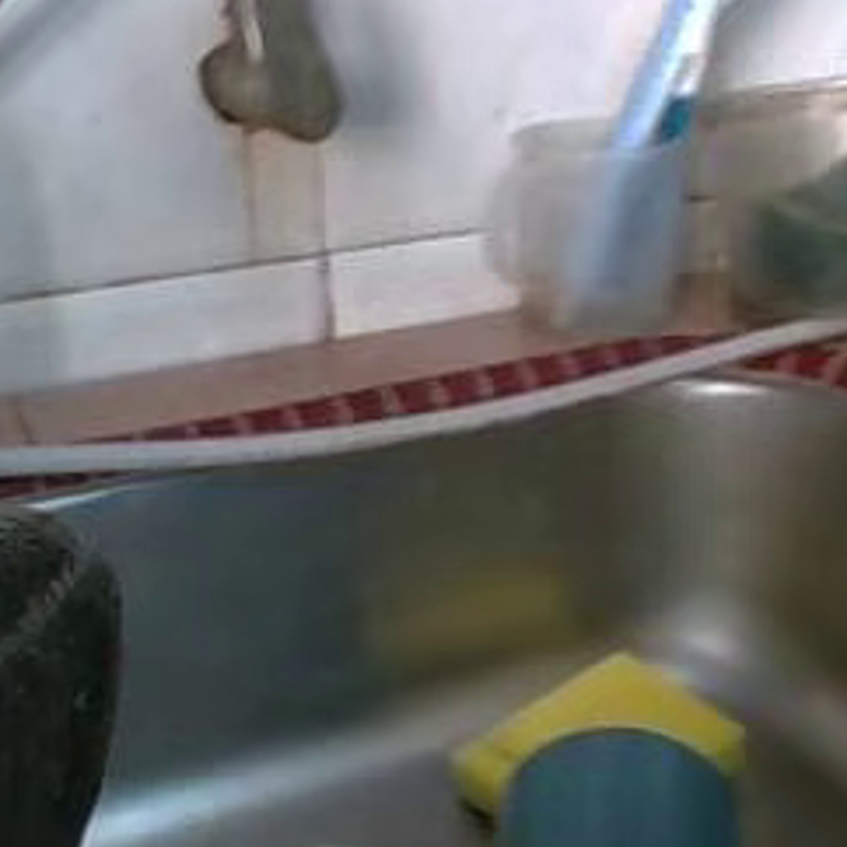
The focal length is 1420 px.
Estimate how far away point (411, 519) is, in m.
0.54
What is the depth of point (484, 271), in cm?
61.1
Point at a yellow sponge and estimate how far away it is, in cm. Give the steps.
Pixel: (621, 691)
Endpoints: (458, 750), (717, 709)
Size in the image = √((717 - 458)² + (750 - 709)²) = 262 px
Actual size ≈ 10.4 cm
Distance = focal length × actual size / size in the image = 1420 × 10.4 / 262 = 56.4 cm
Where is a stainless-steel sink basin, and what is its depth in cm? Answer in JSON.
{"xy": [792, 547], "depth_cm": 57.2}
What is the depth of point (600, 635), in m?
0.60
